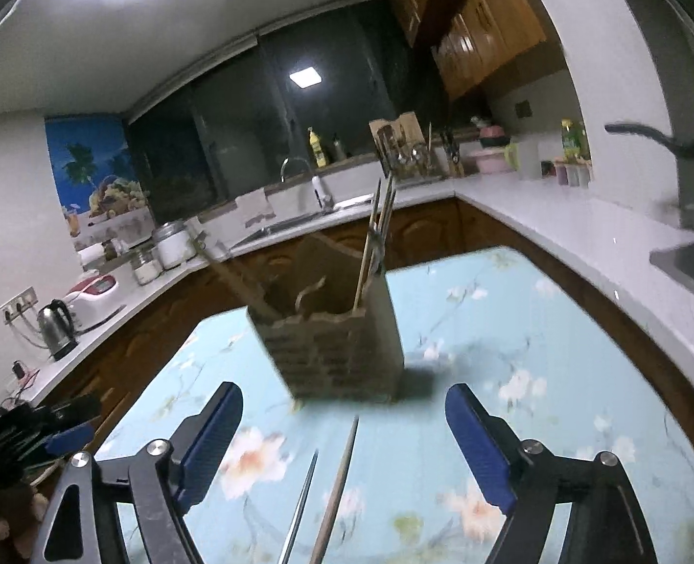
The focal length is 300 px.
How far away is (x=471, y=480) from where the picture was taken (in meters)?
0.195

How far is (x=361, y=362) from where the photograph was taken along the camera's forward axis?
307mm

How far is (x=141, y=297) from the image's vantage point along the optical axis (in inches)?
49.32

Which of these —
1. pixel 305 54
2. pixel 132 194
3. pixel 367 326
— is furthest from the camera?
pixel 132 194

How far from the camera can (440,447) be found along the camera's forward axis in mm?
238

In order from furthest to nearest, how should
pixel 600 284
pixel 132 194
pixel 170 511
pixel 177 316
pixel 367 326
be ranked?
pixel 132 194
pixel 177 316
pixel 600 284
pixel 367 326
pixel 170 511

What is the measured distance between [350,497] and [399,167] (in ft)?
5.250

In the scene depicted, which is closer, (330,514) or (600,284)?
(330,514)

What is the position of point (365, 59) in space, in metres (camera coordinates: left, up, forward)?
(-0.130, 1.506, 1.630)

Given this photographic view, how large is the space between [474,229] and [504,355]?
84.5 centimetres

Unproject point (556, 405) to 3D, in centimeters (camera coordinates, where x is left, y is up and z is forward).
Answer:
(-20.8, -11.6, 22.5)

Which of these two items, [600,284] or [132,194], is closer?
[600,284]

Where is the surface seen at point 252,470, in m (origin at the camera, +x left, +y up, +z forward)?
(0.102, -0.202, 0.268)

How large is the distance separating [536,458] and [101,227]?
7.745 ft

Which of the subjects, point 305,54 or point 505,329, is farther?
point 305,54

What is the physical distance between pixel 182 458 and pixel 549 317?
17.22 inches

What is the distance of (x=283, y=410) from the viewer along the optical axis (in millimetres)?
354

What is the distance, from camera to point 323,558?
0.528ft

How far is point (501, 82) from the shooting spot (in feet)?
3.527

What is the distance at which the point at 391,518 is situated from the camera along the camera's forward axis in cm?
18.6

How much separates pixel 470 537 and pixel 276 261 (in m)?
1.410

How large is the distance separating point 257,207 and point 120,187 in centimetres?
120.2

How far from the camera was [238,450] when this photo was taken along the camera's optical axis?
0.300 meters
